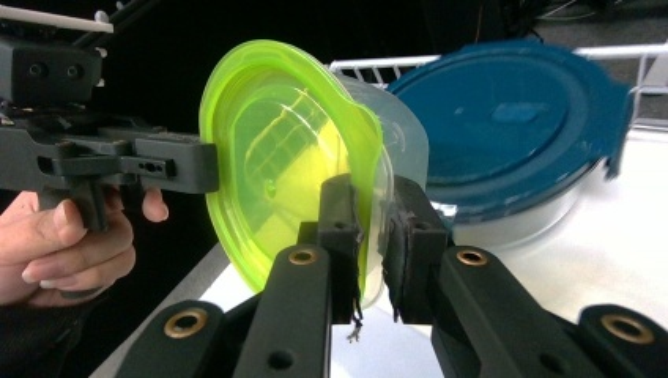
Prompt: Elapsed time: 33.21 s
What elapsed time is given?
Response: The elapsed time given is 33.21 s.

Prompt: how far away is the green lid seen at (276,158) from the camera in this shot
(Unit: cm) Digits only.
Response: 14.7

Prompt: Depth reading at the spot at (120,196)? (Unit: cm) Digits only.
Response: 21.0

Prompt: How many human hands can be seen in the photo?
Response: One human hand can be seen.

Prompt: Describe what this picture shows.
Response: Black gripper jaws hold the edge of a clear container with a bright green lid, while a person's hand holds another black device on the left and a container with a dark blue lid sits behind.

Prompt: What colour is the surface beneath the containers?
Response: The surface is white.

